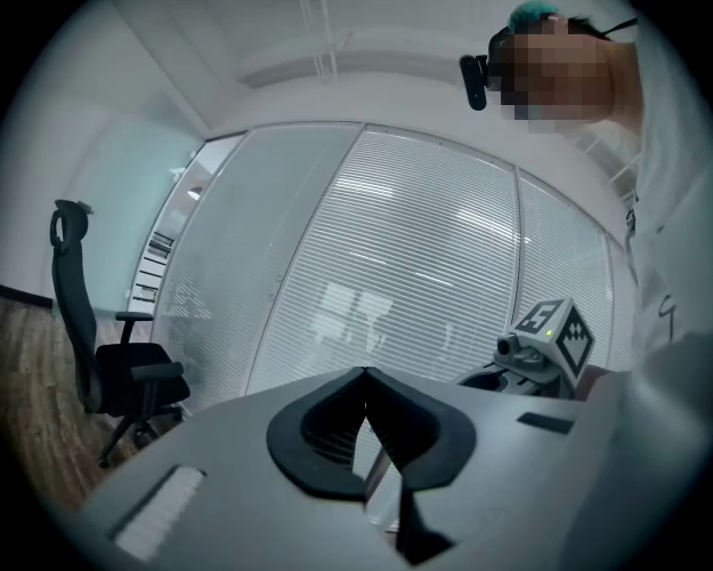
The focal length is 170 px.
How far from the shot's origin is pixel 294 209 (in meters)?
0.896

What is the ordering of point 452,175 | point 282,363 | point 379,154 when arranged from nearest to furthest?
1. point 282,363
2. point 452,175
3. point 379,154

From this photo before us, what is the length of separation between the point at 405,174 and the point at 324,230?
0.565 m

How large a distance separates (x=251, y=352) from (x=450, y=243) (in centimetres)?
111.1

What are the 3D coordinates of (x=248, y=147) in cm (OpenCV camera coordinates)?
(-96.9, -122.1, 113.9)

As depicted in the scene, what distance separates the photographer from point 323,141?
1.000m

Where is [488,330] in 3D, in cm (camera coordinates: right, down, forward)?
(59.1, 20.4, 64.5)

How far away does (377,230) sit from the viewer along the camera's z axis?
80.6cm

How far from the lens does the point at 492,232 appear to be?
730 millimetres

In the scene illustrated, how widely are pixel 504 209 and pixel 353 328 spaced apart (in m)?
1.051

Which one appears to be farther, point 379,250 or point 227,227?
point 227,227

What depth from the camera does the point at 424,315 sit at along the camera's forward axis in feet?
2.290

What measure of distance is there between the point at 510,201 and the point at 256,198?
62.34 inches

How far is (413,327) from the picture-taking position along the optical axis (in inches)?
27.35

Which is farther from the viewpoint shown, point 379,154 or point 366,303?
point 379,154

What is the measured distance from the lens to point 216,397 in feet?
2.433

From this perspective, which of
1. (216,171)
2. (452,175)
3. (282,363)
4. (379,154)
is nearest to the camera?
(282,363)

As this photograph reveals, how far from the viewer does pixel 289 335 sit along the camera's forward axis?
2.480 ft

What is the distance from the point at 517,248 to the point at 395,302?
728mm

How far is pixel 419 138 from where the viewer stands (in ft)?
2.991

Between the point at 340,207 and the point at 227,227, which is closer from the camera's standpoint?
the point at 340,207

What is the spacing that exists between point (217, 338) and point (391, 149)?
1556 millimetres

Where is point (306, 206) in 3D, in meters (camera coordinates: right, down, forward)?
(-0.281, -0.442, 0.890)
